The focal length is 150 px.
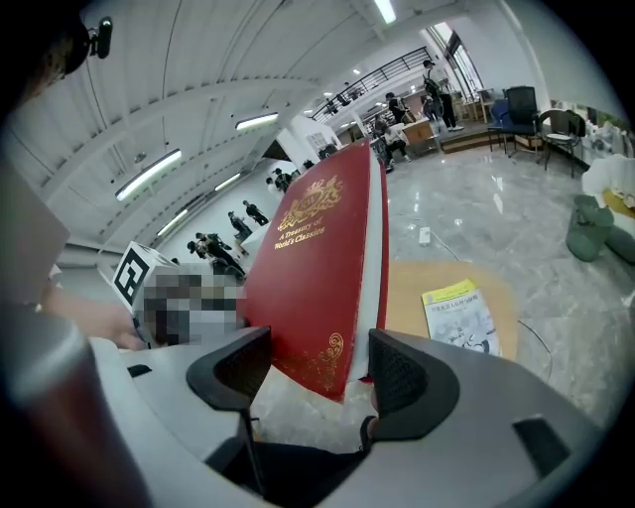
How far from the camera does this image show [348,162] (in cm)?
12.5

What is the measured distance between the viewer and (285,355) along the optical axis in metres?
0.083

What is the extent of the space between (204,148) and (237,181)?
2.593 metres

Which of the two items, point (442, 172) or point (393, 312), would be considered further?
point (442, 172)

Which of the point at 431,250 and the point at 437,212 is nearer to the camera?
the point at 431,250

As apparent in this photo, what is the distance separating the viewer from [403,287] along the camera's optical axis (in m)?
0.510

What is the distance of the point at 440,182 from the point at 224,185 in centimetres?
614.7

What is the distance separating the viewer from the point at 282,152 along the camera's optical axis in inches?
183.25

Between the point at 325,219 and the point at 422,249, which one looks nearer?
the point at 325,219

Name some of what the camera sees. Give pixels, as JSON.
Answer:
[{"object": "yellow booklet", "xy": [462, 314]}]

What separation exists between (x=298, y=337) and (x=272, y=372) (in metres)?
1.374

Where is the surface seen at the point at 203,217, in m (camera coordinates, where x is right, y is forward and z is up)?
(-3.966, 4.281, 1.331)

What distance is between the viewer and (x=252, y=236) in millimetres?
3418

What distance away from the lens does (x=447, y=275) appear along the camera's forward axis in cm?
41.5

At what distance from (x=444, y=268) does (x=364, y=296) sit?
0.554 m

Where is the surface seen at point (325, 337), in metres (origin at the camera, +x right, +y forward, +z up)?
(0.003, 0.072, -0.042)

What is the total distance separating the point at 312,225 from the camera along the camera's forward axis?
0.374 feet

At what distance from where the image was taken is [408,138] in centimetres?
237.9
